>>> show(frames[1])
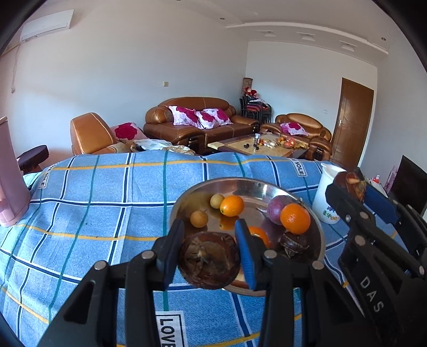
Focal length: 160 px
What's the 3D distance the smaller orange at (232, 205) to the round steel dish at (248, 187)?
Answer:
77 millimeters
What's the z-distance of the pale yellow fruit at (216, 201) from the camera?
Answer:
282 millimeters
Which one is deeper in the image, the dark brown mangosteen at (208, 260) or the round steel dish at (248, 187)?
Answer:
the round steel dish
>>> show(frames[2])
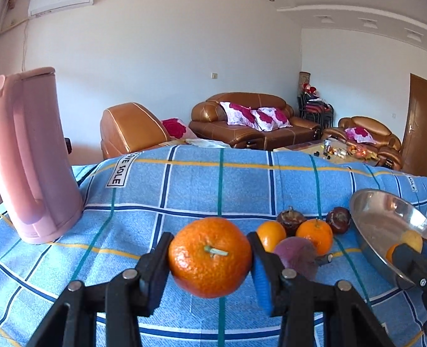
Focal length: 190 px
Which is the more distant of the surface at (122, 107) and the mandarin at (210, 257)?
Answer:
the surface at (122, 107)
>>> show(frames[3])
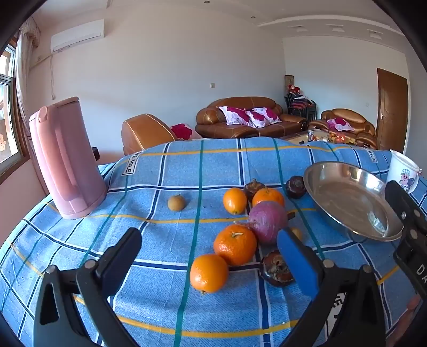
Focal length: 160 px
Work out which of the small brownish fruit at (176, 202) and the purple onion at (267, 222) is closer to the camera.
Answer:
the purple onion
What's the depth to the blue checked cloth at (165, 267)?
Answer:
167 millimeters
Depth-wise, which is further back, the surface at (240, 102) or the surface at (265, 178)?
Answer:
the surface at (240, 102)
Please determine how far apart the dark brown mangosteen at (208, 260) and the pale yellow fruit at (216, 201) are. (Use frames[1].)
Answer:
196 millimeters
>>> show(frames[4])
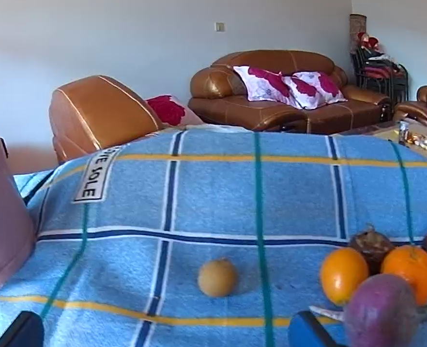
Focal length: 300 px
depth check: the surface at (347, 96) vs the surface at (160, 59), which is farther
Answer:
the surface at (347, 96)
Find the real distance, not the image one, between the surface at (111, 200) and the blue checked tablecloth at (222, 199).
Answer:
101 millimeters
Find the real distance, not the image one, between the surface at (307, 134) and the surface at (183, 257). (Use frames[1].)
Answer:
3555 millimeters
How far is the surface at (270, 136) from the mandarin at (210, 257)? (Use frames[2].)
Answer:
2393 millimeters
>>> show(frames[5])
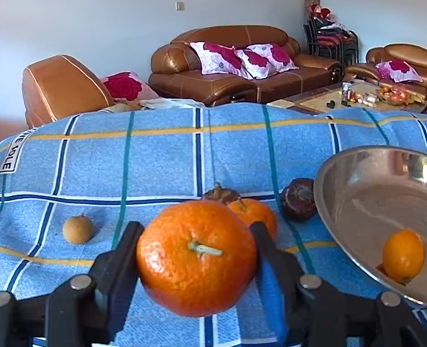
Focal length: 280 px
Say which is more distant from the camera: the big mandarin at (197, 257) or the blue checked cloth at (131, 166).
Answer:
the blue checked cloth
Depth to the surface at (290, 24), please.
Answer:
3582 millimeters
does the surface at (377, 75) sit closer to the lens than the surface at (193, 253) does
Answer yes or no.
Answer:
no
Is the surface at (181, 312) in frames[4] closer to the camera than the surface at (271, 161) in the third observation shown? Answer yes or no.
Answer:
yes
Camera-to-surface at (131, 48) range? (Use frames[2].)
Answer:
1786 millimeters
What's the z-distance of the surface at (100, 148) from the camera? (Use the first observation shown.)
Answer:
950 millimeters
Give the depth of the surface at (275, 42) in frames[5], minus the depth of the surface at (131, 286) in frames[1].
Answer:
3028 millimeters
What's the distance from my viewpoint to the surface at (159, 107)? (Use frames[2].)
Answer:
2302 millimeters
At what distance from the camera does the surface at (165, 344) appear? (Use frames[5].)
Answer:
151 millimeters
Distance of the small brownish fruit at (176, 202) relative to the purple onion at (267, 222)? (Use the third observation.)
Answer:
144 millimeters
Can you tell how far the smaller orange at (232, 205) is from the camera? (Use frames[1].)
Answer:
261 millimeters
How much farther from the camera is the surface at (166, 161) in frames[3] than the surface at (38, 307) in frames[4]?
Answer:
159 millimeters
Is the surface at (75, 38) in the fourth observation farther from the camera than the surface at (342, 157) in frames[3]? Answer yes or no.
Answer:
yes
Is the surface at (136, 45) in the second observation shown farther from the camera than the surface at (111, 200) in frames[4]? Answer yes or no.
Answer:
yes
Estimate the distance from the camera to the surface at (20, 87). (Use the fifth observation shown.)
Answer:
1773 millimeters
